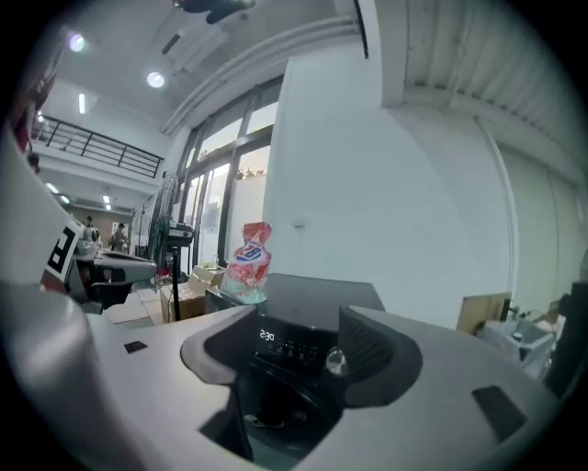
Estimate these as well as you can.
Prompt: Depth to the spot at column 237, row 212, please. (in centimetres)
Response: 198.3 cm.

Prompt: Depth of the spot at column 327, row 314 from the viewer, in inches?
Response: 13.2 in.

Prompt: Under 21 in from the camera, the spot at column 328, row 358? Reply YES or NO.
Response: YES.

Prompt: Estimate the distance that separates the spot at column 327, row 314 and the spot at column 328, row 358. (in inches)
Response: 4.5 in.

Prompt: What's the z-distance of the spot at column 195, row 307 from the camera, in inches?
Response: 43.7 in.

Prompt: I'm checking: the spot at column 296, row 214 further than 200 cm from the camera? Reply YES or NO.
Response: NO.

